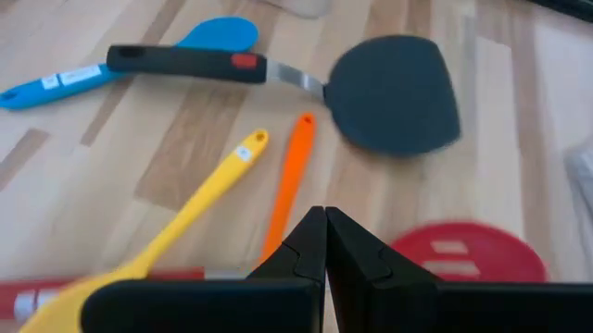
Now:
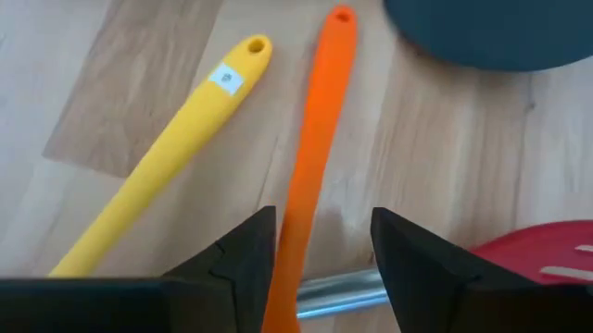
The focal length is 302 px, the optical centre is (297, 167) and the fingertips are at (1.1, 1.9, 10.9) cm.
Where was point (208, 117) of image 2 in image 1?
[232, 173]
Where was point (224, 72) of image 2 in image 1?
[242, 149]
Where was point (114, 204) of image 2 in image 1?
[172, 225]
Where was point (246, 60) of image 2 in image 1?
[254, 143]
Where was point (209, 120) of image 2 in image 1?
[233, 175]
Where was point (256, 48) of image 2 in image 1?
[259, 137]
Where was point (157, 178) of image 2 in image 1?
[201, 209]
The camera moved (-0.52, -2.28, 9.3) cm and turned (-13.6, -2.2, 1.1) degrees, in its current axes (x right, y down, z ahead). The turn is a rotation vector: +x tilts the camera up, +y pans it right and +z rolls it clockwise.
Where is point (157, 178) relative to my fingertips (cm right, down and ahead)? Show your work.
In image 1: (201, 209)
Lens distortion: small
Without the rotation = (201, 209) rotated by (13.6, 2.2, -1.1) degrees = (214, 139)
Parallax in x = 214 - 157 = 57 px
Pixels from centre = 214 - 297 = -83 px
Depth = (focal length × move right - pixels from centre × move ahead) / parallax = (302 × (-0.52) - (-83) × 9.3) / 57 = (-157.04 - (-771.9)) / 57 = 614.86 / 57 = 10.8 cm
Right of the camera = (x - centre x) × depth / focal length = (157 - 297) × 10.8 / 302 = -5.0 cm
Down from the camera = (y - centre y) × depth / focal length = (178 - 167) × 10.8 / 302 = 0.4 cm
From the fingertips = (right, down, depth) - fingertips = (-5.0, 0.4, 10.8) - (1.1, 1.9, 10.9) = (-6.1, -1.5, -0.1) cm
Between the fingers? no
